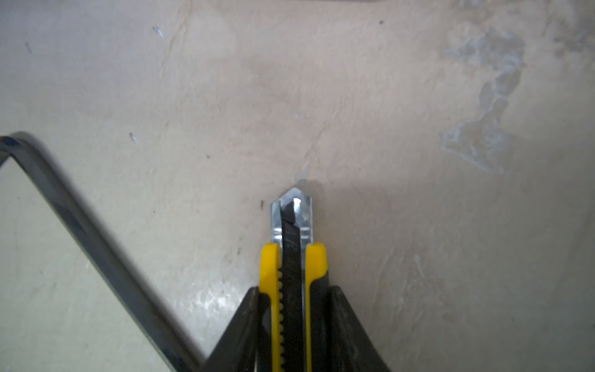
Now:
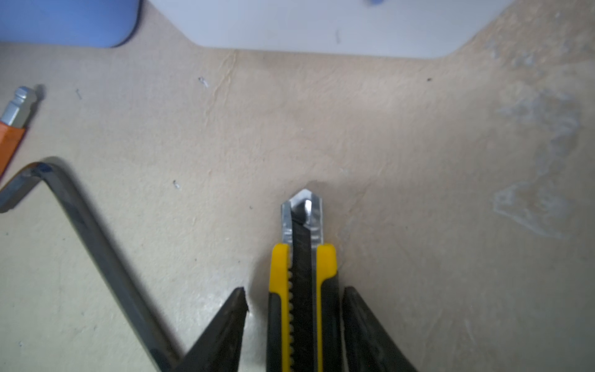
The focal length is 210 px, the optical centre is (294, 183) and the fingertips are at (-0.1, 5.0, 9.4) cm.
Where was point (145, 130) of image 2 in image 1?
[100, 83]
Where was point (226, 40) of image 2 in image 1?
out of view
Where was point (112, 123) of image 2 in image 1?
[65, 77]
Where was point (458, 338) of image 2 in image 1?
[409, 273]
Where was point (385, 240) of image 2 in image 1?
[340, 183]
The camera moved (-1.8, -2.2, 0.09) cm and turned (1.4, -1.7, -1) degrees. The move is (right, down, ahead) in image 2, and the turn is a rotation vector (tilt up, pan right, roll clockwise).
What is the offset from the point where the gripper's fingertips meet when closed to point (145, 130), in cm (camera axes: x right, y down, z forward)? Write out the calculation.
In image 1: (100, 83)
Lens distortion: small
Without the rotation = (100, 83) rotated by (-1.4, 1.7, 1) degrees = (115, 89)
Shift in y = 89 - 130 = -41 px
Pixels from centre = 89 - 183 = -94 px
Depth = (focal length · move down - pixels from centre · move ahead) / shift = (210 · (-2.2) - (-94) · 0.09) / (-41) = (-462 - (-8.46)) / (-41) = -453.54 / (-41) = 11.1 cm
Right of the camera ≈ -7.9 cm
Down from the camera ≈ -2.6 cm
From the fingertips = (right, down, depth) - fingertips = (-7.9, -2.6, 11.1) - (-0.1, 5.0, 9.4) = (-7.8, -7.6, 1.7) cm
Between the fingers? no
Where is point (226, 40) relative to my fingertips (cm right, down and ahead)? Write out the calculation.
In image 1: out of view, so can't triangulate
Depth by eye ≈ 10.2 cm
Right of the camera ≈ -3.3 cm
Down from the camera ≈ -6.5 cm
From the fingertips = (right, down, depth) - fingertips = (-3.3, -6.5, 10.2) - (-0.1, 5.0, 9.4) = (-3.2, -11.5, 0.8) cm
Between the fingers? no
